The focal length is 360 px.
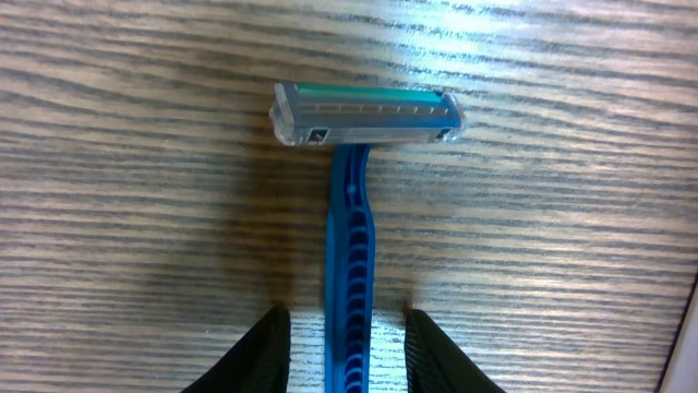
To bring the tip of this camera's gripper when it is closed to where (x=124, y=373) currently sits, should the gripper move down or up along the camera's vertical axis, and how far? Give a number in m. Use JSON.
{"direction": "down", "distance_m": 0.018}

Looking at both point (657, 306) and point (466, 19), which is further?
point (657, 306)

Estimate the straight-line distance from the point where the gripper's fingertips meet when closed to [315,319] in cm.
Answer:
1.0

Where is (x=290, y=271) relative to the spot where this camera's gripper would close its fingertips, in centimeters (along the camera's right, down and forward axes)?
(-1.5, -1.4, 0.0)

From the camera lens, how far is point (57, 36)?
0.261ft

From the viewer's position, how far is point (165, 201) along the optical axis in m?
0.090

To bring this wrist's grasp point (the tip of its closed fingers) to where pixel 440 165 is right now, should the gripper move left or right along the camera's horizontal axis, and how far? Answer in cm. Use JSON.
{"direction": "right", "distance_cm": 2.4}

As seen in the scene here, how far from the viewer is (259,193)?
9.0 centimetres

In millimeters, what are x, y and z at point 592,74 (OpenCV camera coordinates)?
(59, -30, 85)

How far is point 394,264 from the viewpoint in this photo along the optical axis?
9.6cm

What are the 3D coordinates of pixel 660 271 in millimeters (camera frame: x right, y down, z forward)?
(87, 21, 99)

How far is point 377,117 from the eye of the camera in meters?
0.072

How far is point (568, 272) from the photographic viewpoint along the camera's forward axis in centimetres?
9.8

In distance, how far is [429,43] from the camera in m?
0.082

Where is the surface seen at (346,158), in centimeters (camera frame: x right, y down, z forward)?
(-0.1, -0.9, 8.4)

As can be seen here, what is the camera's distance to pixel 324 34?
0.266ft

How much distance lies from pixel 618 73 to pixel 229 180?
0.099m

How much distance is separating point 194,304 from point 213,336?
11 mm

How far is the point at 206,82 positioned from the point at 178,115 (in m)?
0.011

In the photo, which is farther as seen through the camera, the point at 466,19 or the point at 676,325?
the point at 676,325

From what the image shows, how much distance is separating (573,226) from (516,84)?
0.041 metres

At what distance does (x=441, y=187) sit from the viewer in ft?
0.298

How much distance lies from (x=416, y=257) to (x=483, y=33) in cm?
5.7

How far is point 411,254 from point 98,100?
0.086 metres
